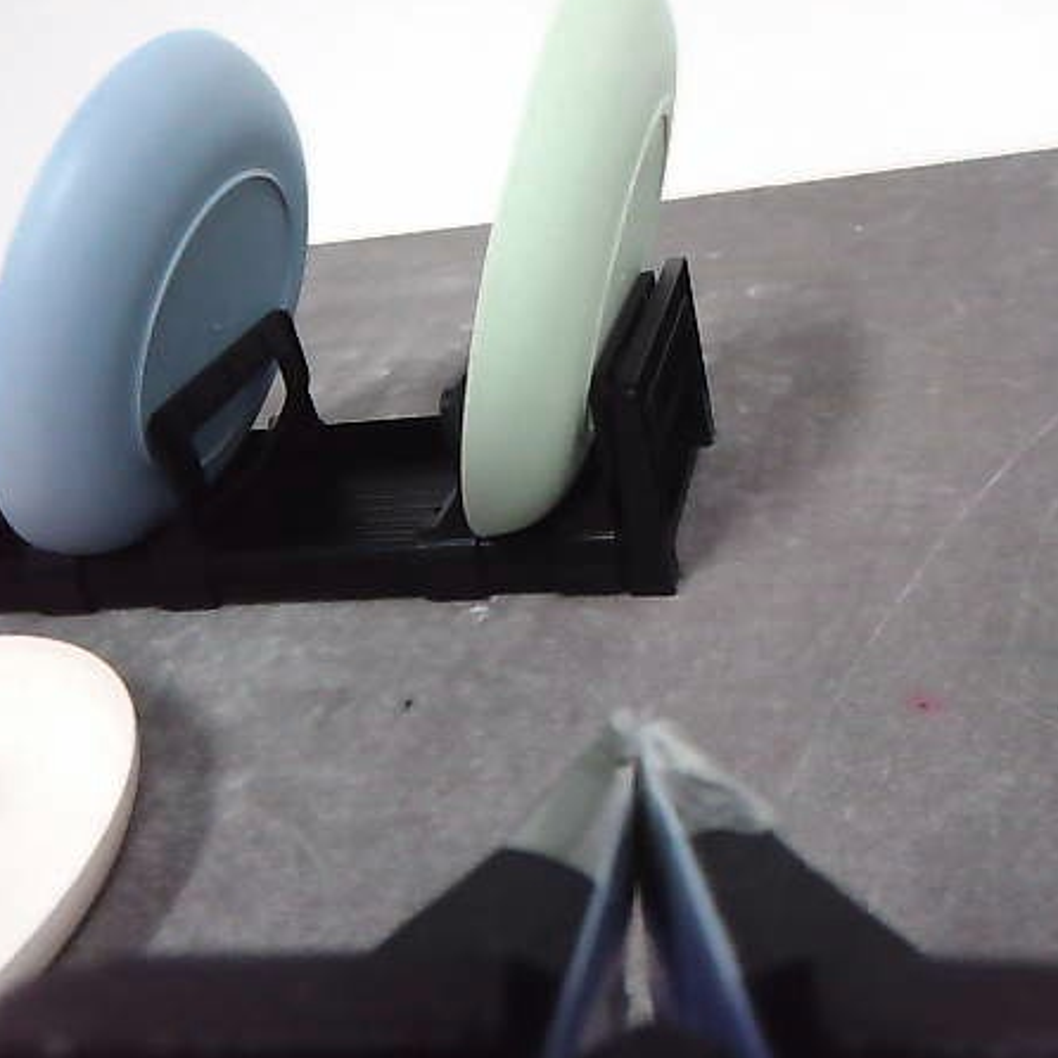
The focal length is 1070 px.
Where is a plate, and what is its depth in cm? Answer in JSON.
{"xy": [160, 236], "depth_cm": 33.7}
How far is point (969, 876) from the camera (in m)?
0.251
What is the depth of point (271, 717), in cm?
34.8
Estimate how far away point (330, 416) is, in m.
0.548
